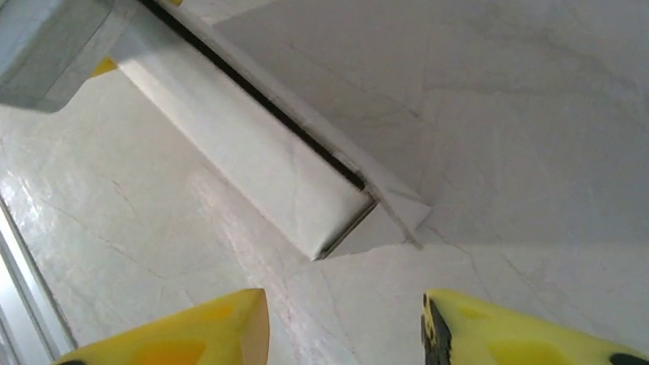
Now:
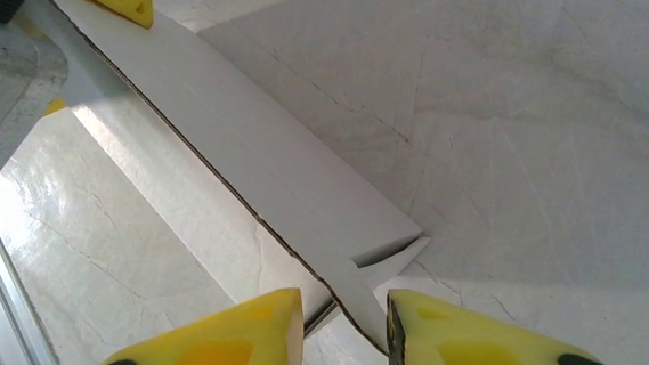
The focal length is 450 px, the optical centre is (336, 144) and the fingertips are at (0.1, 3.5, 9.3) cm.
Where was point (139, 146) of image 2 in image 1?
[188, 93]
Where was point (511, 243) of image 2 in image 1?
[516, 205]
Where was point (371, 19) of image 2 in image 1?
[380, 9]
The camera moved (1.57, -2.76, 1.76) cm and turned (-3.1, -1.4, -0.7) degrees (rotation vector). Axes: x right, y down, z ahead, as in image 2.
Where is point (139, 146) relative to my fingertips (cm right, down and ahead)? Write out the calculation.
In image 1: (188, 93)
Lens distortion: small
With the camera's turn undone = (188, 93) rotated by (3.1, 1.4, 0.7) degrees = (200, 67)
Shift in y = 67 − 146 = -79 px
Pixels from centre = 67 − 144 = -77 px
Depth = (focal length × move down − pixels from centre × move ahead) / shift = (450 × (-2.76) − (-77) × 1.76) / (-79) = (-1242 − (-135.52)) / (-79) = -1106.48 / (-79) = 14.0 cm
Right of the camera = (x − centre x) × depth / focal length = (139 − 336) × 14.0 / 450 = -6.1 cm
Down from the camera = (y − centre y) × depth / focal length = (146 − 144) × 14.0 / 450 = 0.1 cm
From the fingertips = (right, down, depth) − fingertips = (-6.1, 0.1, 14.0) − (0.1, 3.5, 9.3) = (-6.2, -3.4, 4.7) cm
Between the fingers? no
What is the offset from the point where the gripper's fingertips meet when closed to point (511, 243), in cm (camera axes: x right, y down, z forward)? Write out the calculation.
In image 1: (516, 205)
Lens distortion: small
With the camera's turn undone = (516, 205) rotated by (3.1, 1.4, 0.7) degrees = (527, 183)
Shift in y = 183 − 243 = -60 px
Pixels from centre = 183 − 144 = 39 px
Depth = (focal length × move down − pixels from centre × move ahead) / shift = (450 × (-2.76) − 39 × 1.76) / (-60) = (-1242 − 68.64) / (-60) = -1310.64 / (-60) = 21.8 cm
Right of the camera = (x − centre x) × depth / focal length = (511 − 336) × 21.8 / 450 = 8.5 cm
Down from the camera = (y − centre y) × depth / focal length = (243 − 144) × 21.8 / 450 = 4.8 cm
From the fingertips = (right, down, depth) − fingertips = (8.5, 4.8, 21.8) − (0.1, 3.5, 9.3) = (8.4, 1.3, 12.5) cm
Between the fingers? no
